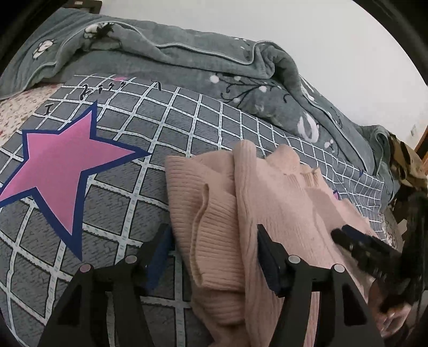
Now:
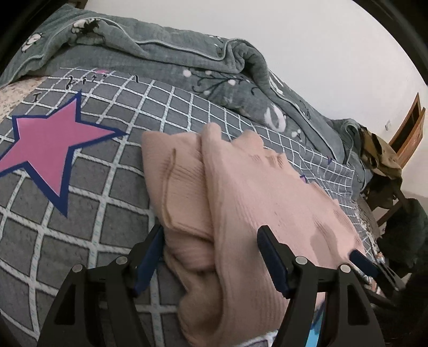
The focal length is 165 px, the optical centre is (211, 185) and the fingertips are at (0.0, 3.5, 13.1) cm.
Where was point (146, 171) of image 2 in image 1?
[171, 207]
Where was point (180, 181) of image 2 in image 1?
[211, 225]
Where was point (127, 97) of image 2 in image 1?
[149, 108]
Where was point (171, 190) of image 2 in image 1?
[201, 237]
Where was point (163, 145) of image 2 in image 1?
[191, 173]
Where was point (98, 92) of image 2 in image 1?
[116, 103]
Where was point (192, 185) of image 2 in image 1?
[224, 228]
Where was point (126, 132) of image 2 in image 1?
[149, 152]
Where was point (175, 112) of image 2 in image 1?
[204, 124]
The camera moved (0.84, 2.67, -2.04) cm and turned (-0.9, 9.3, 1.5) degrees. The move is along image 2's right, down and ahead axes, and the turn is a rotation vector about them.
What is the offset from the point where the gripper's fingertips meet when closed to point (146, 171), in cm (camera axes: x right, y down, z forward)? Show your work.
Same point in image 1: (171, 207)
Lens distortion: small
Without the rotation = (171, 207) rotated by (0.9, -9.3, -1.5) degrees = (142, 207)
Disparity in y = 207 − 171 = 36 px
Pixels from centre = 207 − 185 = 22 px
Depth = (focal length × move down − pixels from centre × move ahead) / disparity = (165 × 2.67 − 22 × (-2.04)) / 36 = (440.55 − (-44.88)) / 36 = 485.43 / 36 = 13.5 cm
Right of the camera ≈ -5.6 cm
Down from the camera ≈ -1.2 cm
From the fingertips = (right, down, depth) − fingertips = (-5.6, -1.2, 13.5) − (0.0, 3.5, 13.1) = (-5.6, -4.7, 0.4) cm
If I closed now, would that point be between the fingertips? no
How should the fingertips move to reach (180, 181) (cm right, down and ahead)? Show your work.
Same point in image 1: (211, 225)
Lens distortion: small
Without the rotation = (211, 225) rotated by (0.9, -9.3, -1.5) degrees = (185, 223)
Disparity in y = 223 − 181 = 42 px
Pixels from centre = 223 − 185 = 38 px
Depth = (focal length × move down − pixels from centre × move ahead) / disparity = (165 × 2.67 − 38 × (-2.04)) / 42 = (440.55 − (-77.52)) / 42 = 518.07 / 42 = 12.3 cm
Right of the camera = (x − centre x) × depth / focal length = (180 − 211) × 12.3 / 165 = -2.3 cm
Down from the camera = (y − centre y) × depth / focal length = (181 − 185) × 12.3 / 165 = -0.3 cm
From the fingertips = (right, down, depth) − fingertips = (-2.3, -0.3, 12.3) − (0.0, 3.5, 13.1) = (-2.3, -3.8, -0.8) cm
If I closed now, would that point be between the fingertips? no
